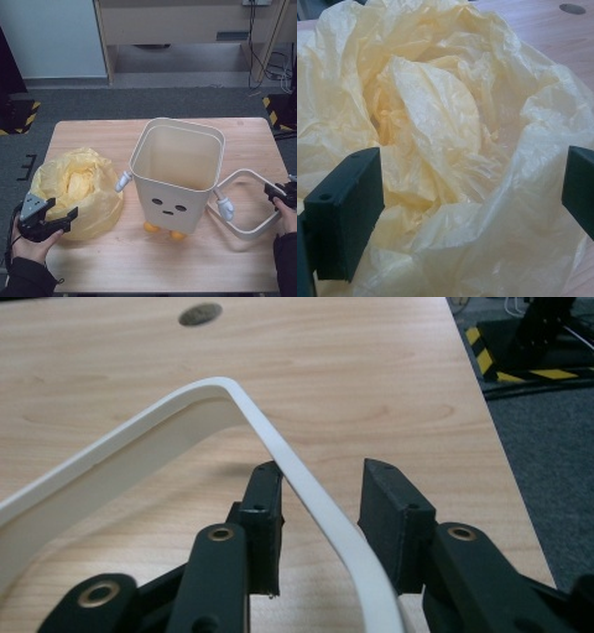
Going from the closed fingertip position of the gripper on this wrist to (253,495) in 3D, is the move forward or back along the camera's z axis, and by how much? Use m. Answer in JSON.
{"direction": "back", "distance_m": 0.031}

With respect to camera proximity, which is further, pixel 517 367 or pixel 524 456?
pixel 517 367

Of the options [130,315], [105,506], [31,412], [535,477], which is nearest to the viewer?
[105,506]

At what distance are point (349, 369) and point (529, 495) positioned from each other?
0.830 metres

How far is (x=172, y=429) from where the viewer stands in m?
0.178

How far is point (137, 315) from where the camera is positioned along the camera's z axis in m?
0.351

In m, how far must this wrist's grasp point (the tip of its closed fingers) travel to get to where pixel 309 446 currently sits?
0.089

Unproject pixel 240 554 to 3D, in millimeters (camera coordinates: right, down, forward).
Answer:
(-11, 18, 62)

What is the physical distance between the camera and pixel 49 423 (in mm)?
254

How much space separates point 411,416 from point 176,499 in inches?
6.35

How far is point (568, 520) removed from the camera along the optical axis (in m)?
0.756

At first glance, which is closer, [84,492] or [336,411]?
[84,492]

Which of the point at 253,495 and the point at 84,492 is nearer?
the point at 253,495

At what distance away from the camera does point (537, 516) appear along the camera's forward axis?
77.3cm

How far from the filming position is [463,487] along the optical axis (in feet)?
0.547

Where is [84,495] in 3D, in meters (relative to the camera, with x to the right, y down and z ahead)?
(-0.119, 0.017, 0.170)

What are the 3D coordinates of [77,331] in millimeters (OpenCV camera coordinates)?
(-253, -155, 350)

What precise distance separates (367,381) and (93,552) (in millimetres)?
212

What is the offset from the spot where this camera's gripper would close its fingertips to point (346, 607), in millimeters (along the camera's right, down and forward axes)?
(14, 59, 26)

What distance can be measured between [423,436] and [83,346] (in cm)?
35.5

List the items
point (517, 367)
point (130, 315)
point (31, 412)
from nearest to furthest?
point (31, 412), point (130, 315), point (517, 367)

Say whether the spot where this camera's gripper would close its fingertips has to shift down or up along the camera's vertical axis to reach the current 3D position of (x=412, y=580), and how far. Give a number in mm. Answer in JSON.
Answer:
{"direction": "down", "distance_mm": 23}

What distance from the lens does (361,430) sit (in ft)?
0.659

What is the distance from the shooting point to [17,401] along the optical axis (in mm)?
282

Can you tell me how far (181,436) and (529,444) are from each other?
104.5 cm

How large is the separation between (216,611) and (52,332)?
45.2cm

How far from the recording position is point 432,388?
0.214m
